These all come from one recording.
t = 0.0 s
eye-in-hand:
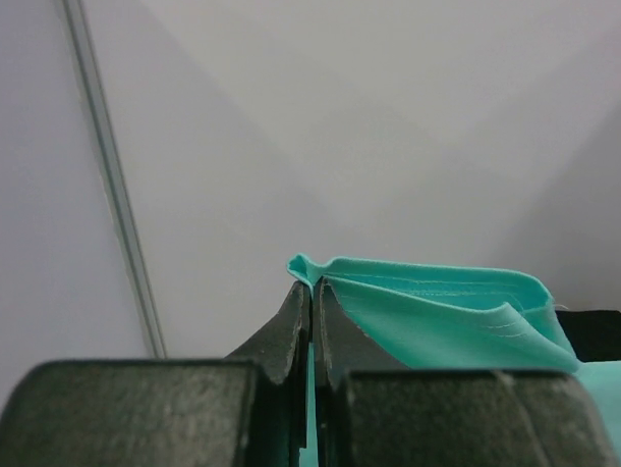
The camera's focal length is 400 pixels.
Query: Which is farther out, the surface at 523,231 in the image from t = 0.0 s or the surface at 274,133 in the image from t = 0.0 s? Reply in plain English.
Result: The surface at 523,231 in the image from t = 0.0 s is farther.
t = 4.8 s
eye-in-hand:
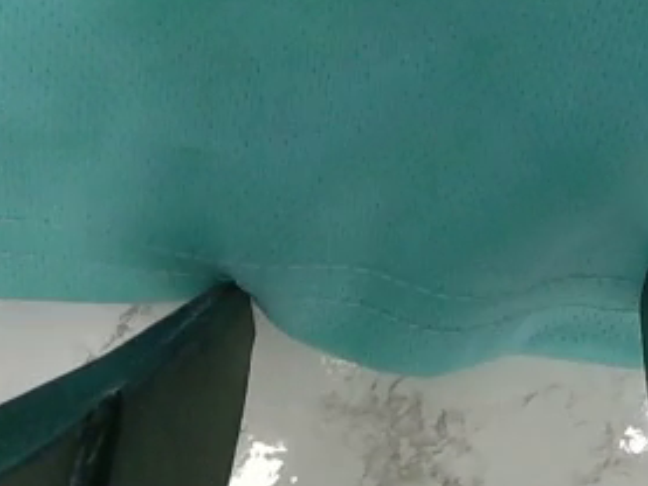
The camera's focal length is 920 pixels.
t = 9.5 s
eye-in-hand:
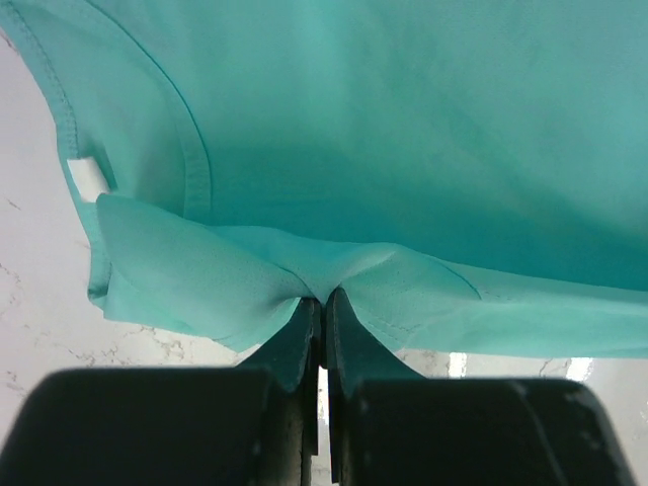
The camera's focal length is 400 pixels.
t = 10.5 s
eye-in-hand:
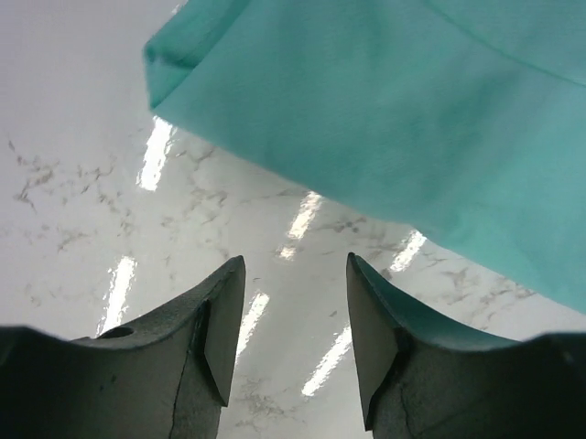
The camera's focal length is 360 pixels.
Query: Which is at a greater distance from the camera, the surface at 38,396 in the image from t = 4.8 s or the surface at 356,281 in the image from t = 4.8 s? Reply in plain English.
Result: The surface at 356,281 in the image from t = 4.8 s lies farther out.
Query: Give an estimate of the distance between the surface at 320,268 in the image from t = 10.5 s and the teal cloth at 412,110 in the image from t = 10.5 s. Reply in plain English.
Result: About 0.096 m apart.
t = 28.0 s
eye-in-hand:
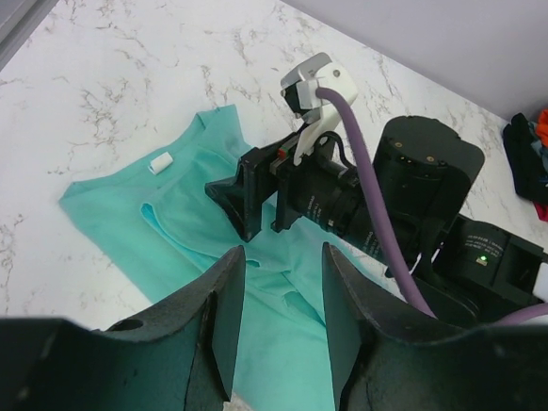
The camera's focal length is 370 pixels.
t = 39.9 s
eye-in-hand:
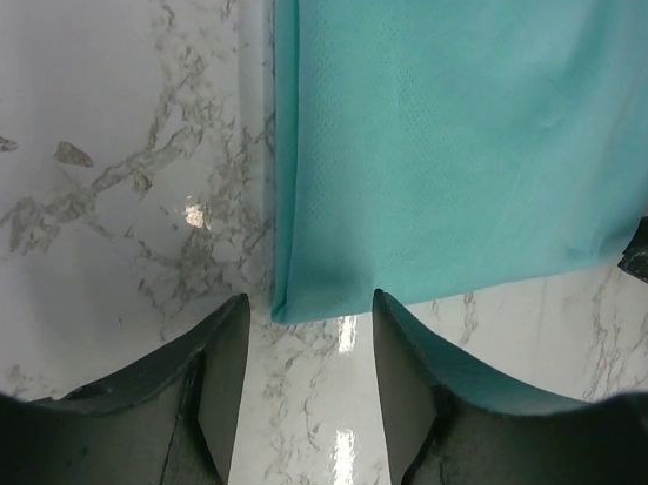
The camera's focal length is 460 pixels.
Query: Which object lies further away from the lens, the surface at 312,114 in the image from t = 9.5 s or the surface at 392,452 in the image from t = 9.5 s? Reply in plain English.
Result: The surface at 312,114 in the image from t = 9.5 s is deeper.
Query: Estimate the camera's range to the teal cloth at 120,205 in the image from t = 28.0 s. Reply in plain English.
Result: Estimated at 0.389 m.
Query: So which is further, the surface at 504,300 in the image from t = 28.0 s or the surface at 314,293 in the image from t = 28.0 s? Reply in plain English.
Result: I'd go with the surface at 314,293 in the image from t = 28.0 s.
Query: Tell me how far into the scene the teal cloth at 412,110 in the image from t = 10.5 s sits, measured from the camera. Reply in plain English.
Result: Close to 0.161 m.
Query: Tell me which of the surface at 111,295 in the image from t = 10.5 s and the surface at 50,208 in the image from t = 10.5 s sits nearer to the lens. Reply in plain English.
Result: the surface at 50,208 in the image from t = 10.5 s
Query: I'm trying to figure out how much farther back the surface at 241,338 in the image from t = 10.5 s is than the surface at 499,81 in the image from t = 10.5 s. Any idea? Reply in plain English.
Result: About 0.066 m further away.
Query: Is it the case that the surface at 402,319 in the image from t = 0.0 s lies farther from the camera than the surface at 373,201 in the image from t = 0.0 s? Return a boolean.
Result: False
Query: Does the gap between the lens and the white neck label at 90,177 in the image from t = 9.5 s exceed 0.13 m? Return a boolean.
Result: True
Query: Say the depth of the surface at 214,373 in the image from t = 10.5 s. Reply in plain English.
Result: Depth: 0.094 m.
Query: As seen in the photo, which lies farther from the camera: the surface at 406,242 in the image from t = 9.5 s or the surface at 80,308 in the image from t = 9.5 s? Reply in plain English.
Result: The surface at 80,308 in the image from t = 9.5 s, I'd say.
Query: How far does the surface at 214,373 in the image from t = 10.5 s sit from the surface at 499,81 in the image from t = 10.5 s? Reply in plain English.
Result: It comes to 0.165 m.
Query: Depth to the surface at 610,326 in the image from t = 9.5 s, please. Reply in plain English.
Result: Close to 0.219 m.
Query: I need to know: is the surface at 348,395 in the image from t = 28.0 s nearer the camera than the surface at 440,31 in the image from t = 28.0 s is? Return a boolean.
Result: True
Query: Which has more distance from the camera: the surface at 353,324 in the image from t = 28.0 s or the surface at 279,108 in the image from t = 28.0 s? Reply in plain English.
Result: That would be the surface at 279,108 in the image from t = 28.0 s.
